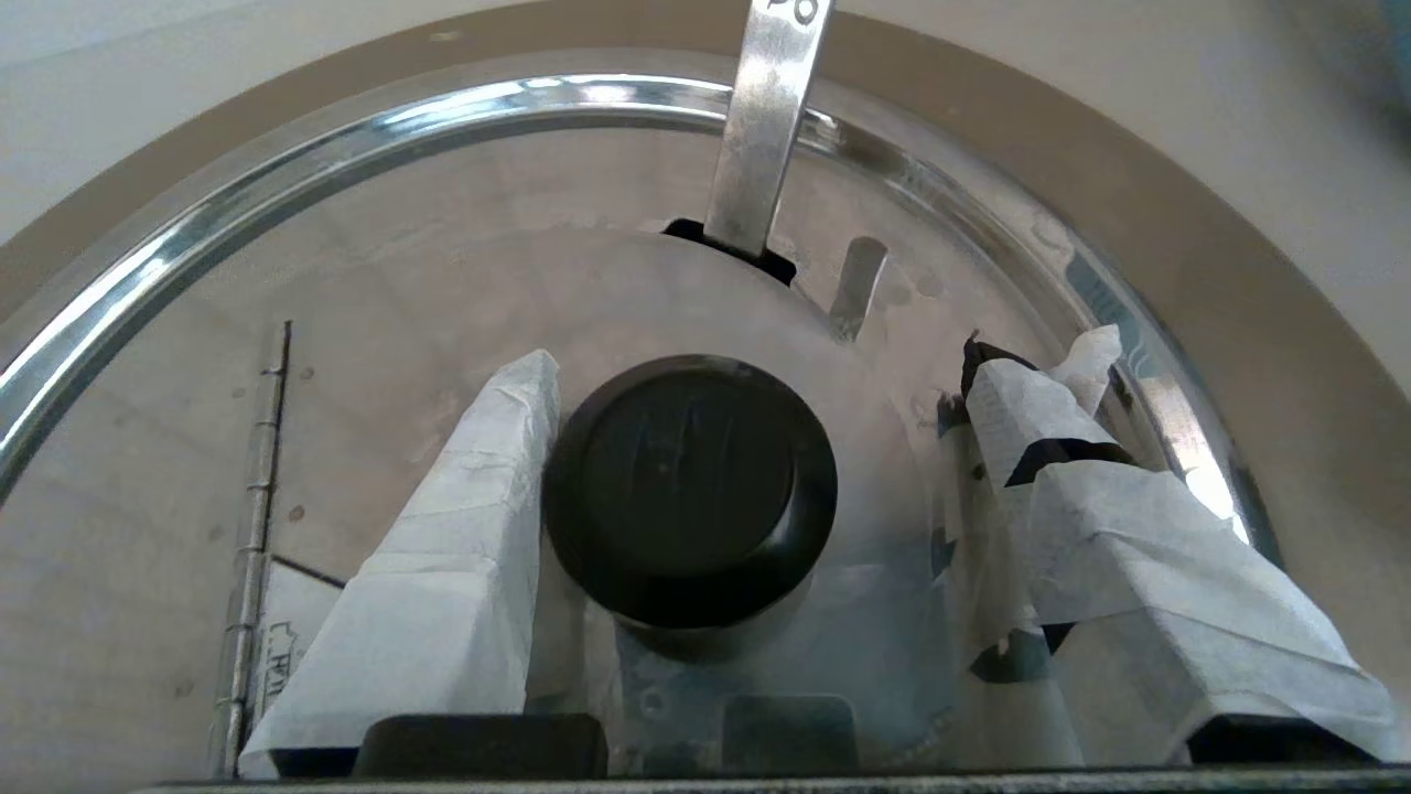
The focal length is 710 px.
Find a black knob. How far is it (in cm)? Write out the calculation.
Position in the image: (689, 484)
Edge pixels: (683, 356), (696, 629)
Apparent span = √((696 − 683)² + (629 − 356)²) = 273 px
True span ≈ 4.2 cm
Distance from the camera = focal length × true span ÷ apparent span = 710 × 4.2 ÷ 273 = 10.9 cm
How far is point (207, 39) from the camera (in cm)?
20.5
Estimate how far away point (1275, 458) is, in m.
0.130
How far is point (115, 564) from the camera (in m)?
0.130
